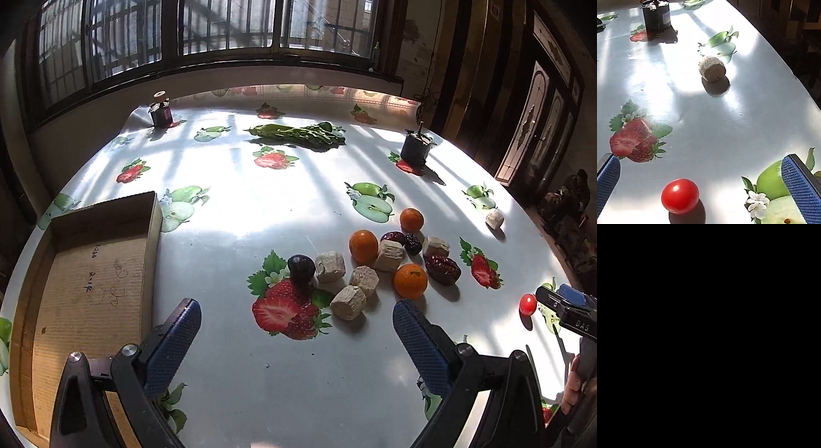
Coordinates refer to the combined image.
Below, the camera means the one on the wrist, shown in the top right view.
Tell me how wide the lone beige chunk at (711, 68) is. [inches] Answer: around 1.4 in
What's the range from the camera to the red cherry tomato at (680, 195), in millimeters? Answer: around 138 mm
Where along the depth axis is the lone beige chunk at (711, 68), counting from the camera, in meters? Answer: around 0.253 m
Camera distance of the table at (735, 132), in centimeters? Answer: around 20.8 cm
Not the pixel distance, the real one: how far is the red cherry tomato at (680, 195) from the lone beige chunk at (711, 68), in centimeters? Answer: around 16.4 cm
